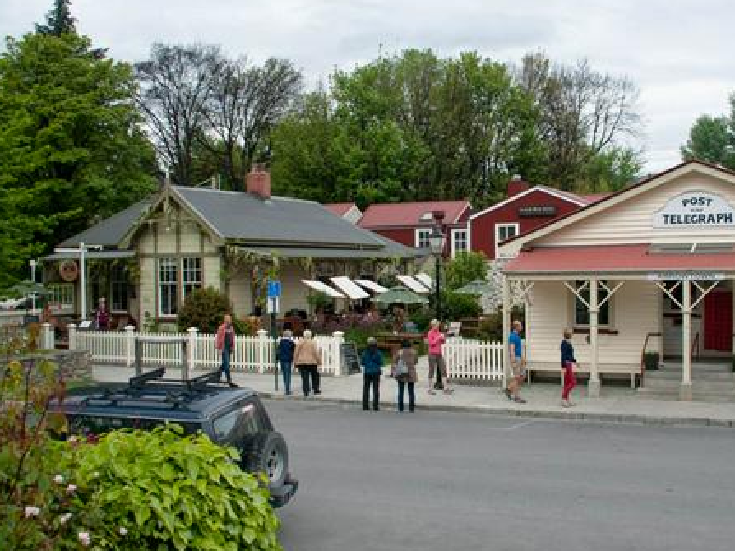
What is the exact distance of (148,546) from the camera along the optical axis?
4468 millimetres

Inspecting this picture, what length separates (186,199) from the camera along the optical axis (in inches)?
1206

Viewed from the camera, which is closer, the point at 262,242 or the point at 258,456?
the point at 258,456

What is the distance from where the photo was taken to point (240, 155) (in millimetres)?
72210

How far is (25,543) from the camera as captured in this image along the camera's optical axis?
3577mm

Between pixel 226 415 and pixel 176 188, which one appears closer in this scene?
pixel 226 415

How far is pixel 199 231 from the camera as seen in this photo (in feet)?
99.7

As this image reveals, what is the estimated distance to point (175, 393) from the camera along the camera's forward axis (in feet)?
31.1

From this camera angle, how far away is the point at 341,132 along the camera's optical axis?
6219 cm

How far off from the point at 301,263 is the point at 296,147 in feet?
106

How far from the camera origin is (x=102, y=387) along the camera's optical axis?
10084mm

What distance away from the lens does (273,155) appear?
217ft

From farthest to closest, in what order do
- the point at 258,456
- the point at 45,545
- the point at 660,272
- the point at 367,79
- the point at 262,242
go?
the point at 367,79 → the point at 262,242 → the point at 660,272 → the point at 258,456 → the point at 45,545

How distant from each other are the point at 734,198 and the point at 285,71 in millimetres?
53409

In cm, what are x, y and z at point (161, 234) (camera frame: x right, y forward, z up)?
(-698, 3128, 140)

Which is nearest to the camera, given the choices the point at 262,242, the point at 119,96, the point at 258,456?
the point at 258,456

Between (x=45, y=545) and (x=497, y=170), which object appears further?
(x=497, y=170)

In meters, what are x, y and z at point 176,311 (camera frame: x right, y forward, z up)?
(-6.43, 30.98, -1.22)

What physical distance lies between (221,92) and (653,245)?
5170 centimetres

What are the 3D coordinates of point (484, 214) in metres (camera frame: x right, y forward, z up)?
(6.05, 46.37, 3.15)

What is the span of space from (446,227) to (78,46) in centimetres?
2127

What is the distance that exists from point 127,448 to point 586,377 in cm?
1776

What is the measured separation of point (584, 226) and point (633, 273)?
308cm
